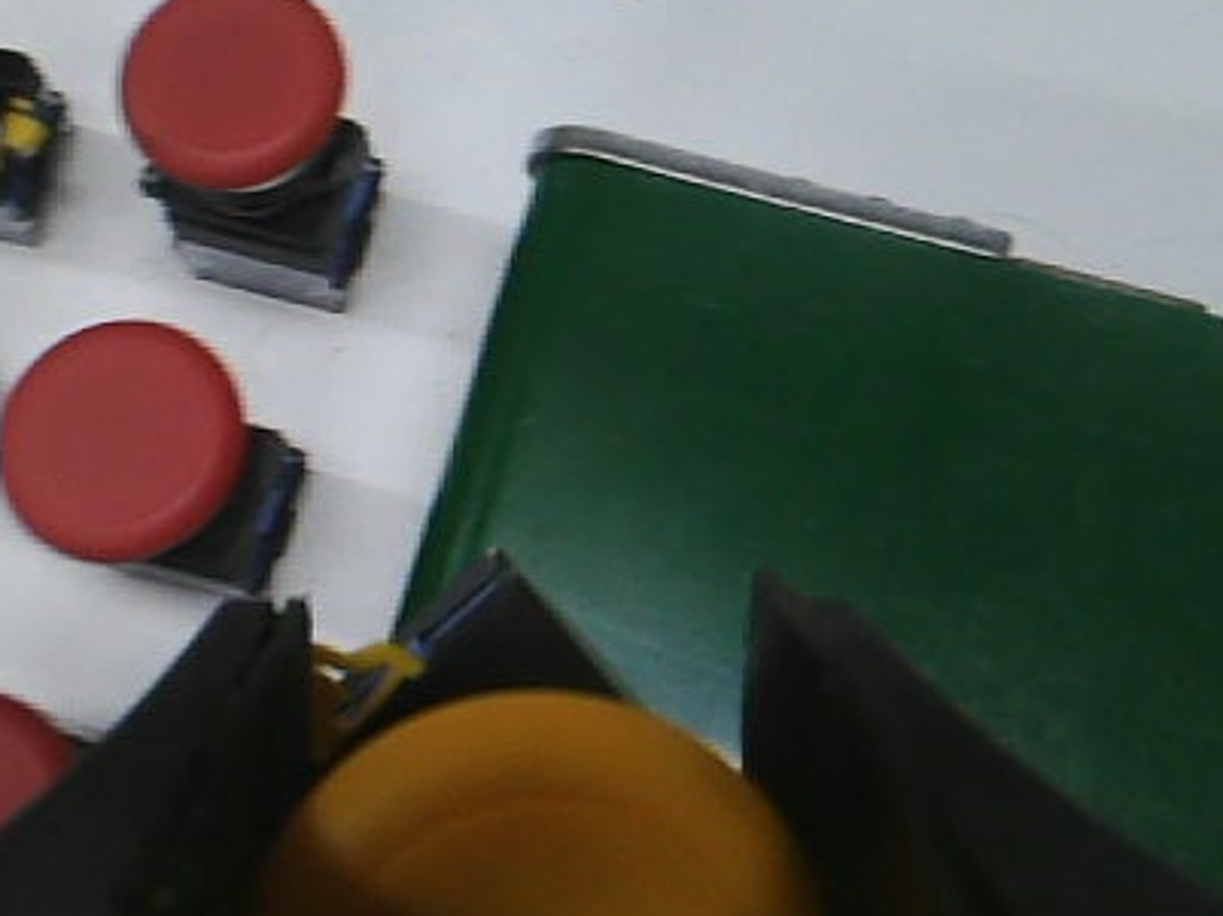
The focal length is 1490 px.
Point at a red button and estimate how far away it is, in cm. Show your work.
Pixel: (232, 74)
Edge pixels: (123, 82), (345, 82)
Apparent size = 345 − 123 = 222 px
Actual size ≈ 3.6 cm
Depth = focal length × actual size ÷ apparent size = 1490 × 3.6 ÷ 222 = 24.2 cm
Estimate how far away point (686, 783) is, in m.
0.100
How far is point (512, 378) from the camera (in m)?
0.238
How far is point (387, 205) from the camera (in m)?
0.317
